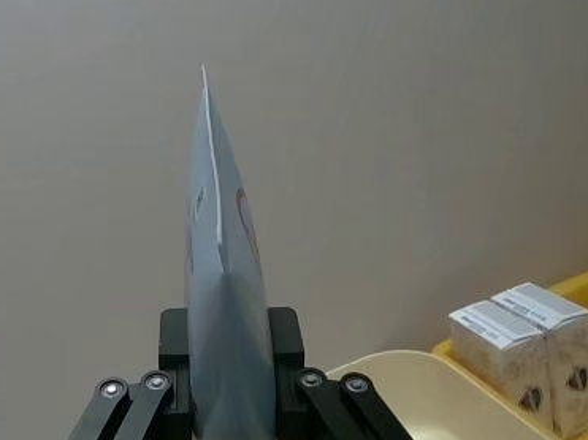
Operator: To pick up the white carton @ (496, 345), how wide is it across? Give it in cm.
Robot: 5.1
